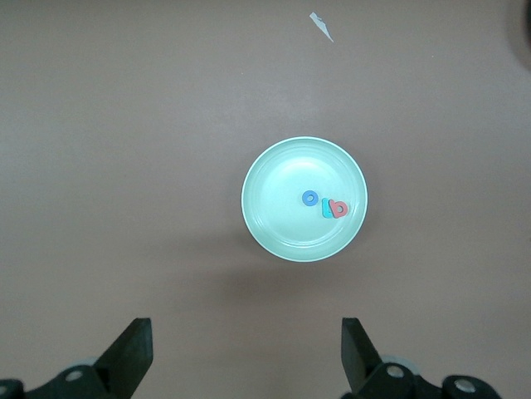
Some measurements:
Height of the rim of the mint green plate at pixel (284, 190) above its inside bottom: 2.1 centimeters
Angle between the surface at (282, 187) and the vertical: 89°
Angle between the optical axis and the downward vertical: 6°
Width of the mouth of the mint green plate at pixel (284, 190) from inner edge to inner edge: 18.6 centimeters
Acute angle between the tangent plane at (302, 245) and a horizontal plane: 27°
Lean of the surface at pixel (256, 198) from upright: 62°
